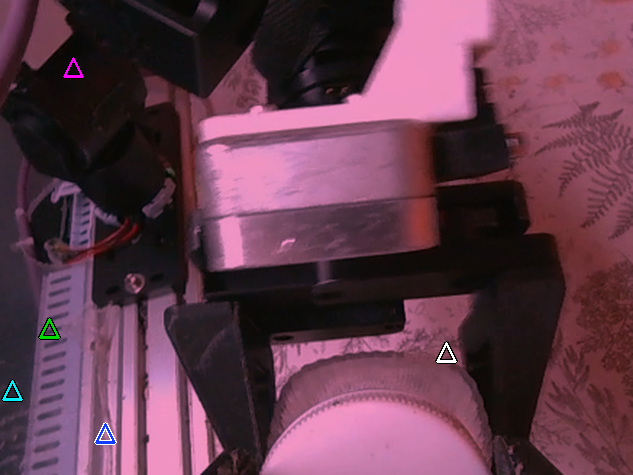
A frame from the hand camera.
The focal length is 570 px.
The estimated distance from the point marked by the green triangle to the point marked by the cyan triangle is 2.0 inches.
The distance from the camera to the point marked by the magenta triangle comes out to 13.7 inches.
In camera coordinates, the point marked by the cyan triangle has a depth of 15.9 inches.
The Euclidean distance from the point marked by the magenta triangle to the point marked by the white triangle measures 11.1 inches.
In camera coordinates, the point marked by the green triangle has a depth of 16.9 inches.
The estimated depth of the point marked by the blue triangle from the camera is 14.5 inches.
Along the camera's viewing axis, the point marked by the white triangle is 13.6 inches out.
